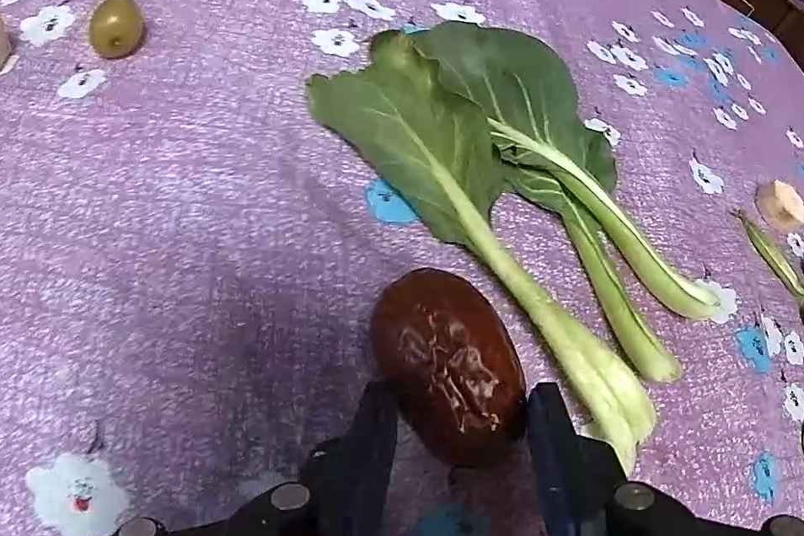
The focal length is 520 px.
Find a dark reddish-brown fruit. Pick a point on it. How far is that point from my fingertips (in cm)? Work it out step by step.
Where the fingertips would meet: pixel (461, 397), depth: about 13.1 cm
Dark reddish-brown fruit: pixel (447, 357), depth: about 11.5 cm
Forward = object depth - fingertip depth = 11.5 - 13.1 = -1.6 cm
Right of the fingertips: about -0.3 cm
Down from the fingertips: about -1.3 cm
Total distance = sqrt(forward^2 + right^2 + down^2) = sqrt((-1.6)^2 + (-0.3)^2 + (-1.3)^2) = 2.1 cm
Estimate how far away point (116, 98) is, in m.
0.148
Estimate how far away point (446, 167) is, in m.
0.162
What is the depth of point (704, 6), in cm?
43.4
